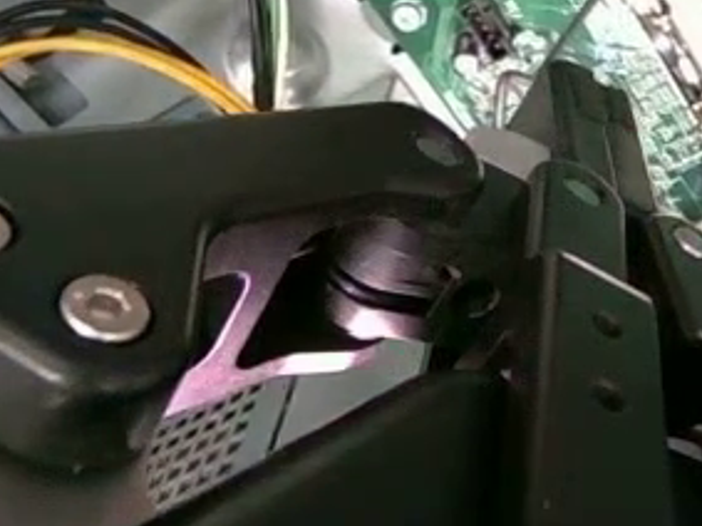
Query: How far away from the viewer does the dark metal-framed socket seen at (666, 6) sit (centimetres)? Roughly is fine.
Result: About 21 cm
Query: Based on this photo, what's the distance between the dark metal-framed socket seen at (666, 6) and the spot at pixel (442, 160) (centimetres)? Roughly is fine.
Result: About 12 cm
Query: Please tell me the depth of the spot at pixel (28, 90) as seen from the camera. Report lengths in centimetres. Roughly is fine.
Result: About 27 cm
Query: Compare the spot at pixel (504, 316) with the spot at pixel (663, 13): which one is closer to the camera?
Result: The spot at pixel (504, 316)
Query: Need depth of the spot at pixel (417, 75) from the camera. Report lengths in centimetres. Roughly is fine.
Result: About 25 cm
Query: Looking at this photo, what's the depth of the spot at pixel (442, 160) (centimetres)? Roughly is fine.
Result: About 11 cm
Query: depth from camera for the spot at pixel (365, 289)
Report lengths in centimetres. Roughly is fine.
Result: About 11 cm
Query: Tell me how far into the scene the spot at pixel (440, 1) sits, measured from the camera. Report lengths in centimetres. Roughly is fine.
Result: About 22 cm
